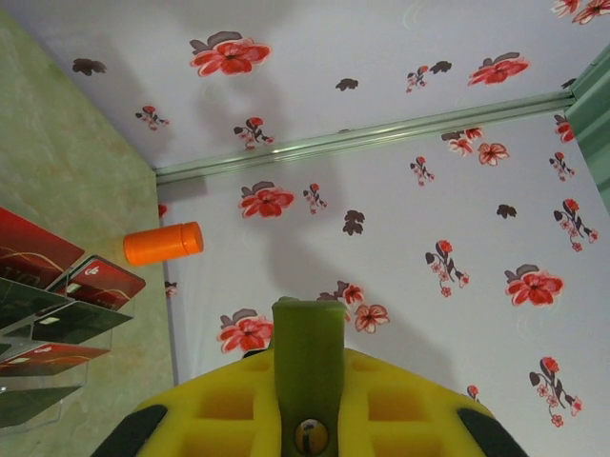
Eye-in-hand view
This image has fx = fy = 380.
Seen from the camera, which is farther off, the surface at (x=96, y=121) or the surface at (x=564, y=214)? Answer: The surface at (x=564, y=214).
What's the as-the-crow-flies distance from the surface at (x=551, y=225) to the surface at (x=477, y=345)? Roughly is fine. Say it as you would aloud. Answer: Thirty-one centimetres.
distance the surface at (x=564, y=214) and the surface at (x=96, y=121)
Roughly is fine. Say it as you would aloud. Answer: Ninety-one centimetres.
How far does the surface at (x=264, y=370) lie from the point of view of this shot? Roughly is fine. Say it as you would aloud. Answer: Eight centimetres.
